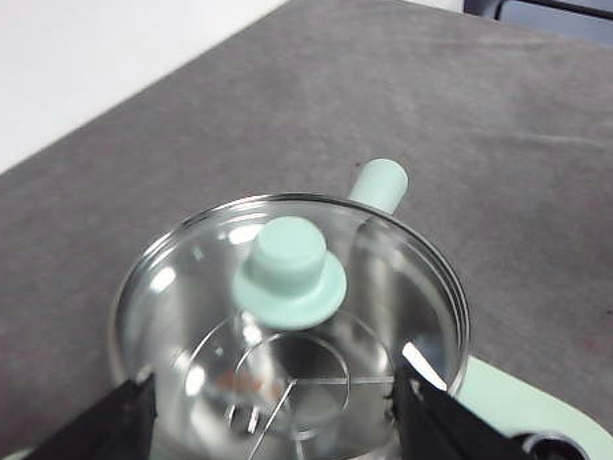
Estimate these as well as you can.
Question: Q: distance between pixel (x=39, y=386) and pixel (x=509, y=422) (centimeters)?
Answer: 30.3 cm

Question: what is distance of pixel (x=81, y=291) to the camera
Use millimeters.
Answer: 473 mm from the camera.

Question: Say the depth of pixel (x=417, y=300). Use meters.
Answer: It's about 0.303 m away.

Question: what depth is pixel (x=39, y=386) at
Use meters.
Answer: Depth: 0.409 m.

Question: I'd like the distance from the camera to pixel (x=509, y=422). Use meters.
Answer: About 0.327 m.

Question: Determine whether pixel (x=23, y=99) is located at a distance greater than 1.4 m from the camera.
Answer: nope

